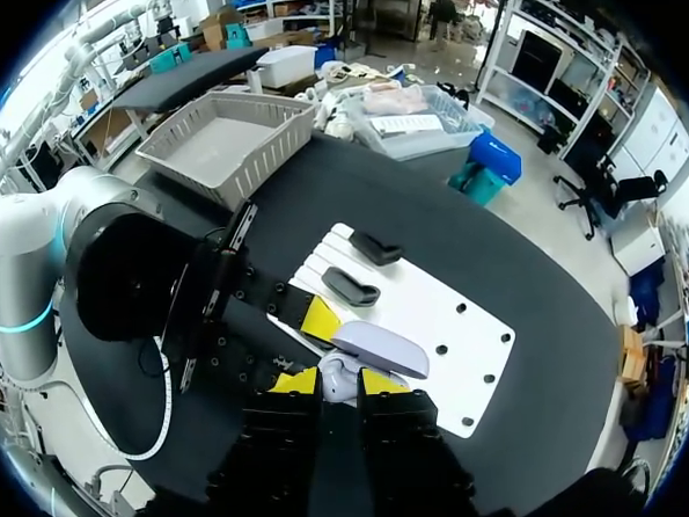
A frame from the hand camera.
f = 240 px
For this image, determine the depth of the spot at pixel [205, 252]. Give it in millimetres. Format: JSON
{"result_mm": 124}

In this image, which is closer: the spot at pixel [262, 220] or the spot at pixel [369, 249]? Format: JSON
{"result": "spot at pixel [369, 249]"}

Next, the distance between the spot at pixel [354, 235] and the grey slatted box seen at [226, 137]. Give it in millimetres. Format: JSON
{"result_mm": 405}

